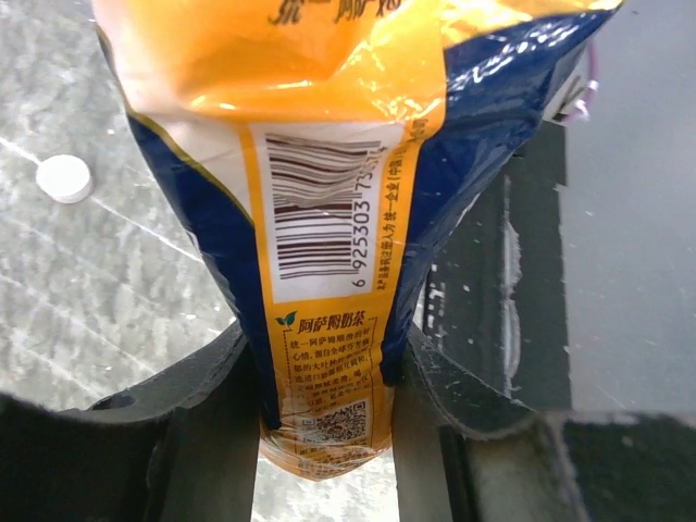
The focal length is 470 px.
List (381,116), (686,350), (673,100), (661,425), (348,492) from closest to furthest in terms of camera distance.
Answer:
(661,425)
(381,116)
(348,492)
(686,350)
(673,100)

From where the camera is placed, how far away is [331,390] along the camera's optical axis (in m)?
0.101

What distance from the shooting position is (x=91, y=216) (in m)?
0.325

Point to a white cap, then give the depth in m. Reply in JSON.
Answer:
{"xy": [63, 178], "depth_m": 0.317}

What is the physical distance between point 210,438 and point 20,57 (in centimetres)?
40.0

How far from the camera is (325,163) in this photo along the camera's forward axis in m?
0.061

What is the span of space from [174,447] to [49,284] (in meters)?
0.296

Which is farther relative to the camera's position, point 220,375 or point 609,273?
point 609,273

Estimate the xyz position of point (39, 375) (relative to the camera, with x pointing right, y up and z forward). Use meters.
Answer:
(-0.189, -0.070, 0.286)

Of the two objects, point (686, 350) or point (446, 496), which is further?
point (686, 350)

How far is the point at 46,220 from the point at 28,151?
55 mm

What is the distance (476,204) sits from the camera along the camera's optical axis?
0.392 m

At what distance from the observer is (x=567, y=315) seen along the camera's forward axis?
0.374 metres

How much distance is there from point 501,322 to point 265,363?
0.988 feet

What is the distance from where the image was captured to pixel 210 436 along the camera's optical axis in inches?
3.13

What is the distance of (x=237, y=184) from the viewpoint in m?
0.062

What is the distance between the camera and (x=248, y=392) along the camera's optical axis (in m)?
0.107

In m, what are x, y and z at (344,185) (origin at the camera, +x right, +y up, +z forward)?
(-0.001, 0.010, 0.064)
